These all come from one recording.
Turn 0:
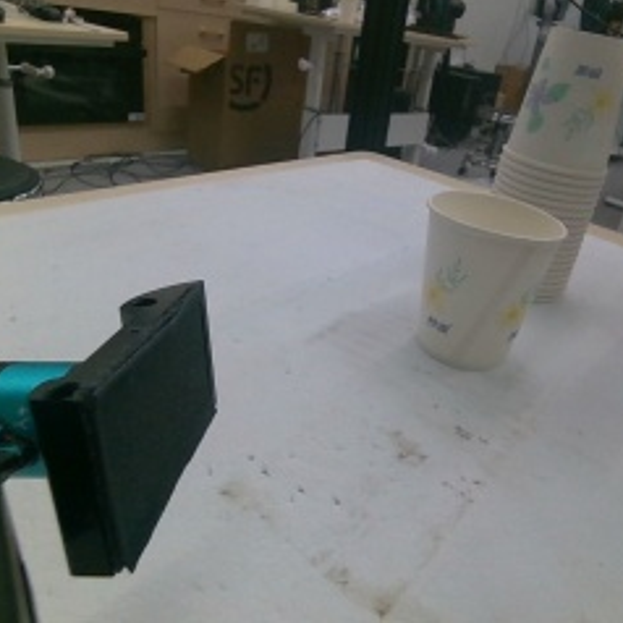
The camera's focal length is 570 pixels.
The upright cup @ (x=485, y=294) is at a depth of 284 millimetres.
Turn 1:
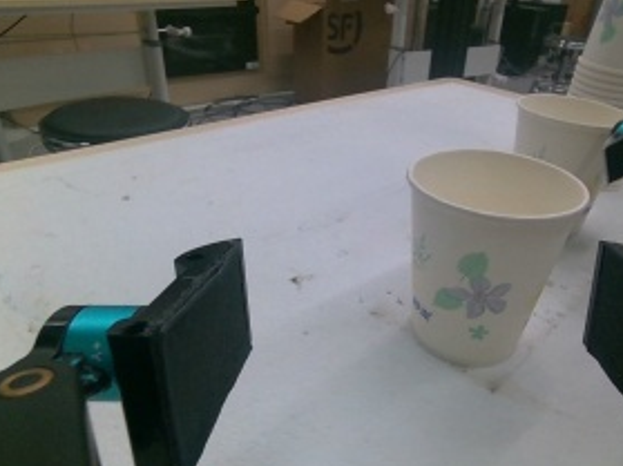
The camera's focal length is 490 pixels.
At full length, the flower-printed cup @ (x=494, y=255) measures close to 98 millimetres.
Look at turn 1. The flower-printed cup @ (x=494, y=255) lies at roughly 185 millimetres from the camera.
